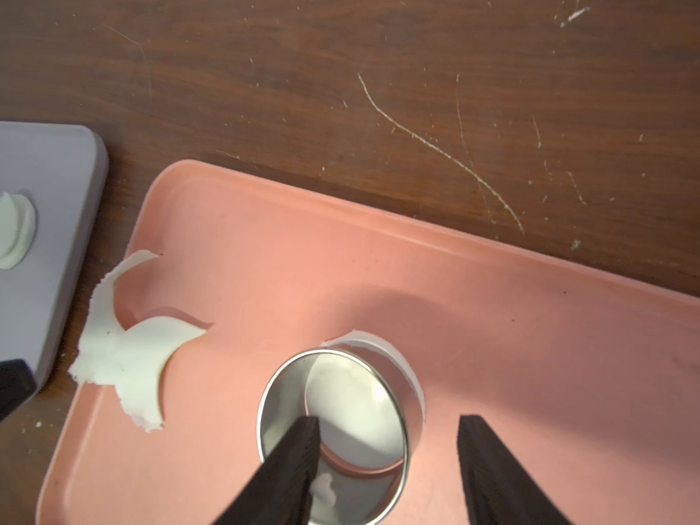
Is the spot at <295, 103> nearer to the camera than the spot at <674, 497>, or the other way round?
spot at <674, 497>

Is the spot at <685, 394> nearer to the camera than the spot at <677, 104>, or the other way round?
spot at <685, 394>

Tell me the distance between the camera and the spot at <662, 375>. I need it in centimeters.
12

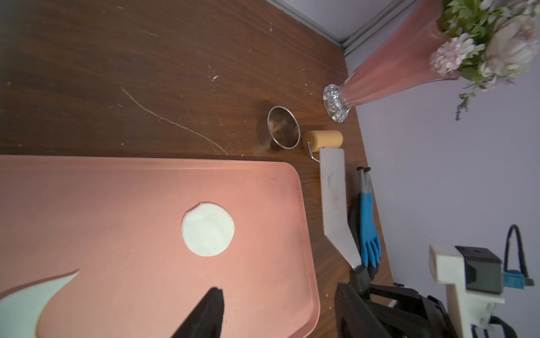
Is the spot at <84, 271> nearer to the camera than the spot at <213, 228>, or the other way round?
spot at <84, 271>

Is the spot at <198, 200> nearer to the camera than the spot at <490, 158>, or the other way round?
spot at <198, 200>

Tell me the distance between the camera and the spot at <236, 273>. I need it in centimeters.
26

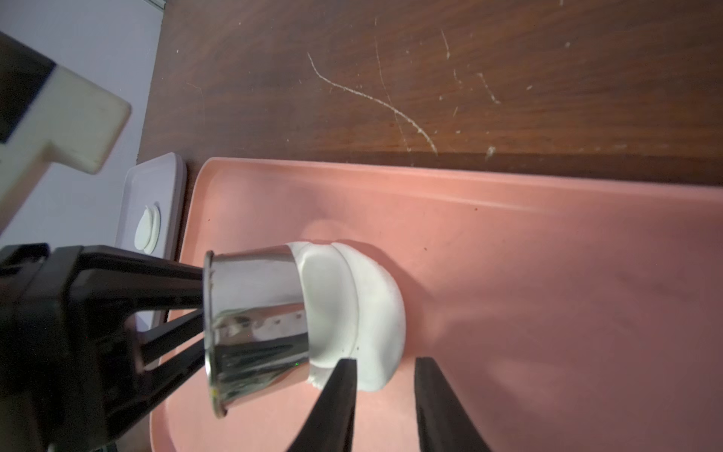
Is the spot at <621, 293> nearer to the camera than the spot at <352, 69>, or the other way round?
spot at <621, 293>

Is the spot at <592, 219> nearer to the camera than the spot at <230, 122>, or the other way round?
spot at <592, 219>

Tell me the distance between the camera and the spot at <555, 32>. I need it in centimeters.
10

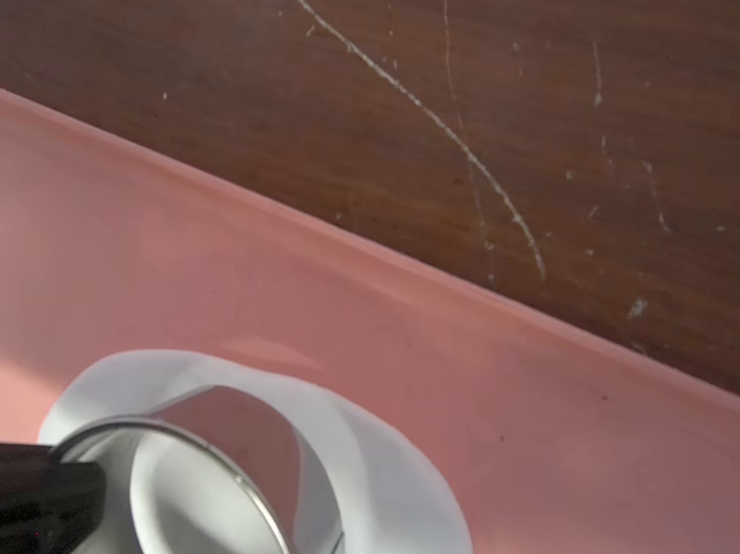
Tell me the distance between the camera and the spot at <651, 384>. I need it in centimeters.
14

